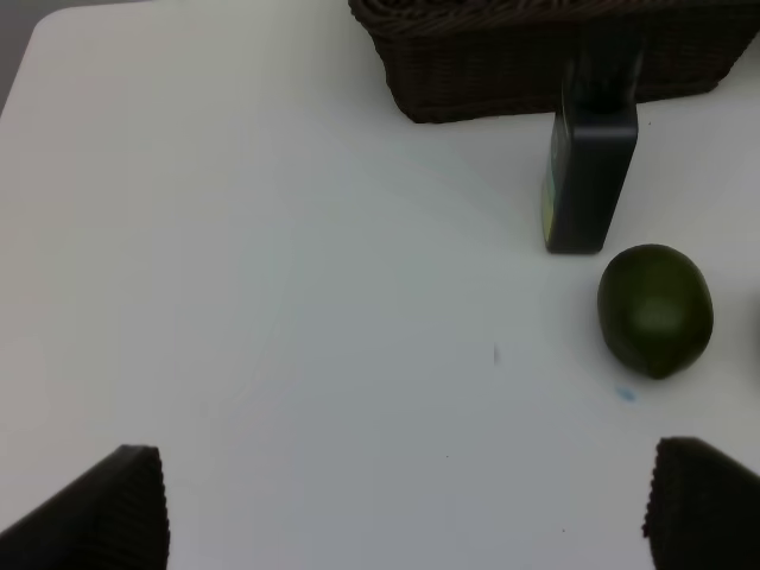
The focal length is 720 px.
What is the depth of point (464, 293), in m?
0.43
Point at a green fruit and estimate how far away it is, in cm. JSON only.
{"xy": [653, 302], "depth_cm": 37.1}
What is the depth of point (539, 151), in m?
0.50
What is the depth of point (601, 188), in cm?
39.5
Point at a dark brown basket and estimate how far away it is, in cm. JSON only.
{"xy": [463, 59], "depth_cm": 46.1}
